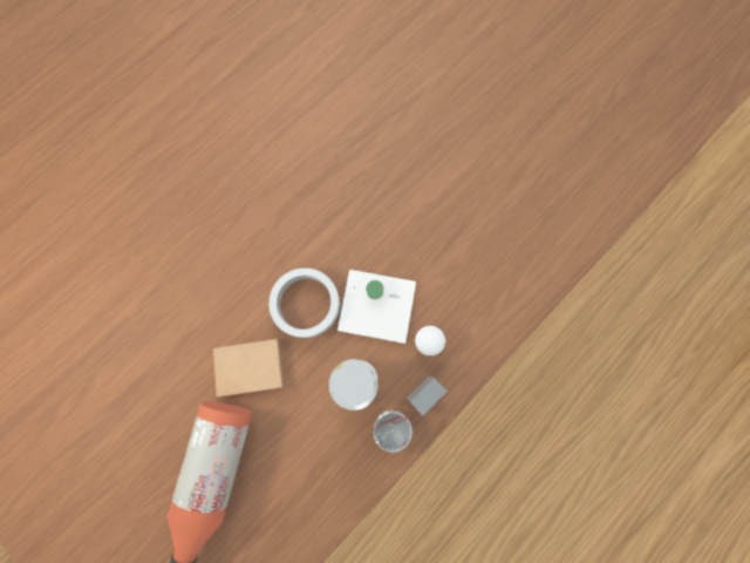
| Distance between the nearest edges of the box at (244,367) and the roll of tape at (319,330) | 14 mm |
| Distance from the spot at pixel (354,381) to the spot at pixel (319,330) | 138 mm |
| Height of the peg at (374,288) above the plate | 18 mm |
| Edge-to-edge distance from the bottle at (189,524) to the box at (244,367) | 7 mm |
